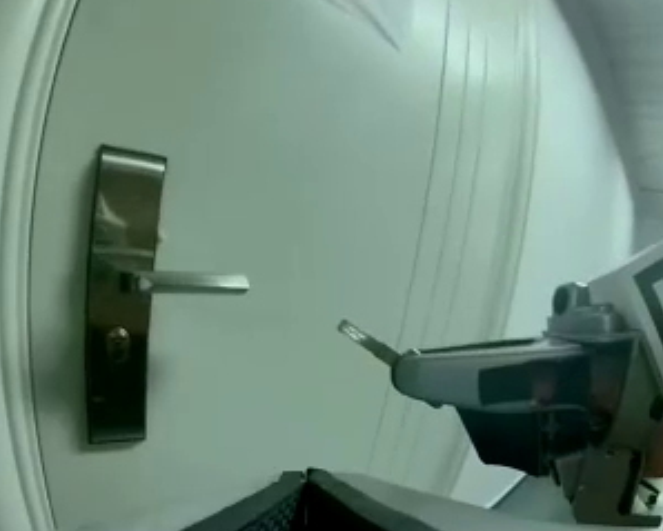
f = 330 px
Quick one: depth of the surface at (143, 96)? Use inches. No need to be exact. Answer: roughly 12 in
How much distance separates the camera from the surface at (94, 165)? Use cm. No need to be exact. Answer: roughly 29 cm
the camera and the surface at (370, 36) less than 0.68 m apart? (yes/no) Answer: yes
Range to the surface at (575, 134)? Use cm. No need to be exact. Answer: roughly 117 cm
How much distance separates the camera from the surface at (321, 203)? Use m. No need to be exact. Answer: roughly 0.47 m
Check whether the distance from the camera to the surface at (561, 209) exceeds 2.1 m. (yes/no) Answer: no
